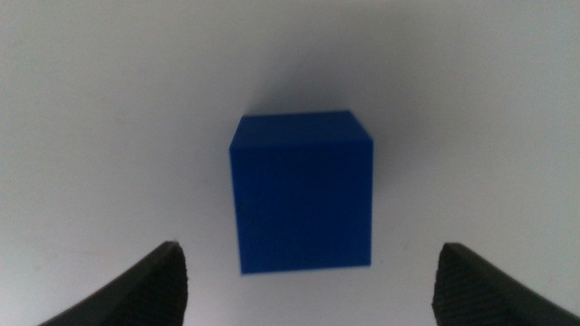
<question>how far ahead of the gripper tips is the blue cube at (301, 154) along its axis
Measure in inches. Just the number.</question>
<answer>1.2</answer>
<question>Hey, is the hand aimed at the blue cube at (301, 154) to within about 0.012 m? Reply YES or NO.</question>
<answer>NO</answer>
